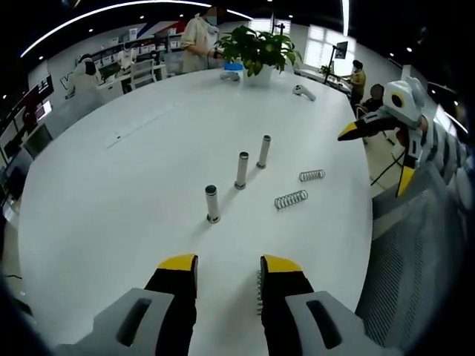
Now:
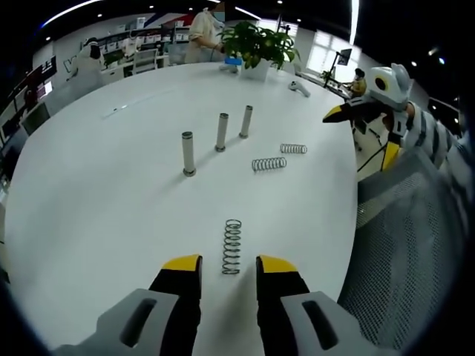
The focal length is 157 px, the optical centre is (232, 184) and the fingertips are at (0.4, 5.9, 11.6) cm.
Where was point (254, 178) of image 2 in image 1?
[277, 214]
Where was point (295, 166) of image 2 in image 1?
[314, 193]
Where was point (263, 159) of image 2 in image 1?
[285, 196]
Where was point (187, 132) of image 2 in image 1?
[210, 186]
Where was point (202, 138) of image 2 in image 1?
[216, 164]
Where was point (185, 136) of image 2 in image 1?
[209, 192]
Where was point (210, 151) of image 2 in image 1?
[230, 189]
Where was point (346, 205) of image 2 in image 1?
[361, 223]
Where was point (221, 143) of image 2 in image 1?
[241, 181]
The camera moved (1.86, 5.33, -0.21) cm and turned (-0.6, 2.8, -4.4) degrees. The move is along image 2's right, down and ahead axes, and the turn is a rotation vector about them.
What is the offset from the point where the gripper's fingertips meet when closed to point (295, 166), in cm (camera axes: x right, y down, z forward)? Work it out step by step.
In image 1: (314, 193)
Lens distortion: too large to triangulate
Depth: about 23.7 cm
Right of the camera: about 10.1 cm
Down from the camera: about -2.9 cm
From the fingertips = (right, down, depth) - fingertips = (10.1, -2.9, 23.7) - (0.4, 5.9, 11.6) = (9.7, -8.8, 12.1) cm
Would the fingertips close on that exact spot? no
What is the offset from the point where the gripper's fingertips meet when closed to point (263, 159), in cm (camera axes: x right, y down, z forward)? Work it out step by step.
In image 1: (285, 196)
Lens distortion: small
Corrected for the turn = (285, 196) rotated by (0.6, -2.8, 4.4) degrees = (276, 198)
Disparity in y = 198 - 159 = 39 px
Pixels from centre = 198 - 184 = 14 px
Depth = (focal length * move down - pixels from centre * move ahead) / disparity = (157 * 5.33 - 14 * (-0.21)) / 39 = (836.81 - (-2.94)) / 39 = 839.75 / 39 = 21.5 cm
Right of the camera = (x - centre x) * depth / focal length = (263 - 232) * 21.5 / 157 = 4.2 cm
Down from the camera = (y - centre y) * depth / focal length = (159 - 184) * 21.5 / 157 = -3.4 cm
From the fingertips = (right, down, depth) - fingertips = (4.2, -3.4, 21.5) - (0.4, 5.9, 11.6) = (3.8, -9.3, 9.9) cm
Would the fingertips close on that exact spot? no
